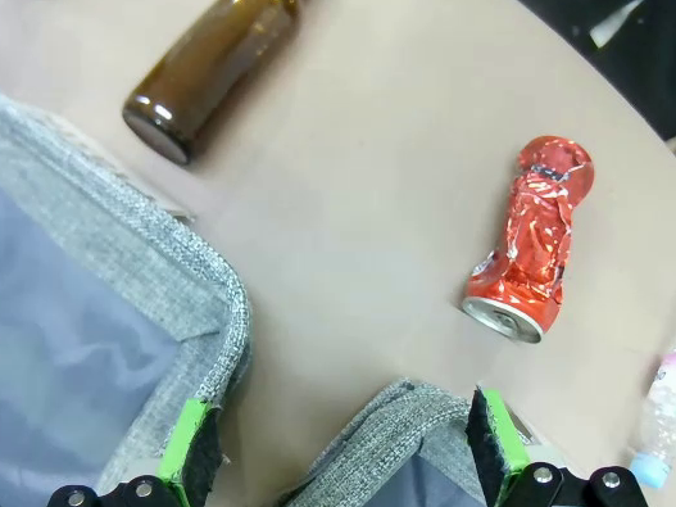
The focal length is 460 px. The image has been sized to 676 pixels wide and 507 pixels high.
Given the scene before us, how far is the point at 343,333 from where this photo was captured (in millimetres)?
265

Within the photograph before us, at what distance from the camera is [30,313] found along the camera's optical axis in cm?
22.9

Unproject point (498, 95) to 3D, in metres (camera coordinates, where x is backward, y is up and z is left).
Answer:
(-0.315, 0.116, -0.117)

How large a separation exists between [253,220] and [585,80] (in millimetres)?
296

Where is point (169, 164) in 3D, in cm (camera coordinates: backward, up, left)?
(-26.6, 5.4, 10.1)

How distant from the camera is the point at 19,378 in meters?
0.220

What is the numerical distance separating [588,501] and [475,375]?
0.193 meters

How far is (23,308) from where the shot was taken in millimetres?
228

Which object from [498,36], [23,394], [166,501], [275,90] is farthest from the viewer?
[498,36]

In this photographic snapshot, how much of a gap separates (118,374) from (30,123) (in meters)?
0.140

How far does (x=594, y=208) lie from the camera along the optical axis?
31.3 centimetres

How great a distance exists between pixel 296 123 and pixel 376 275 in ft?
0.348

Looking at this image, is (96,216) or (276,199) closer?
(96,216)

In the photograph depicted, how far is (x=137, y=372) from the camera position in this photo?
234 millimetres

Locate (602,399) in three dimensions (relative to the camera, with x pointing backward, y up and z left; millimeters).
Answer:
(-287, -103, -192)

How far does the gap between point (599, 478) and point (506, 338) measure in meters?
0.203

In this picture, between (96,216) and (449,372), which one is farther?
(449,372)

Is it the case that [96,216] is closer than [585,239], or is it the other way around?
[96,216]

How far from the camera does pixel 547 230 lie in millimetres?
254

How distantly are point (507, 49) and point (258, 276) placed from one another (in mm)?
257

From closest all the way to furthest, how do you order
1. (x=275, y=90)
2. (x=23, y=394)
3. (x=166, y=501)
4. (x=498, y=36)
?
(x=166, y=501), (x=23, y=394), (x=275, y=90), (x=498, y=36)

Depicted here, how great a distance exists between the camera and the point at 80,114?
261 mm

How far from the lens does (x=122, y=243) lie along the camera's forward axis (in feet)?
0.770
